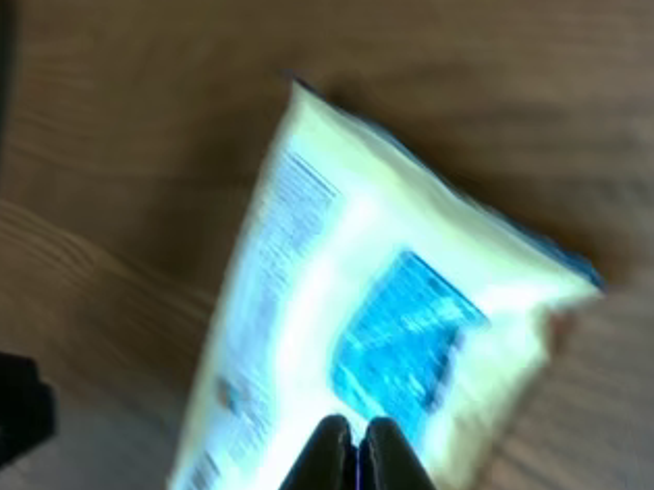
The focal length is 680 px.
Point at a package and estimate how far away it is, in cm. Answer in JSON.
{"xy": [393, 293], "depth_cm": 19.6}
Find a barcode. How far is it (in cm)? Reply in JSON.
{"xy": [204, 476], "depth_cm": 26.9}
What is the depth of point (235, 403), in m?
0.256
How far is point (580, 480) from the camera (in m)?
0.194
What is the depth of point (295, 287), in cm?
22.3
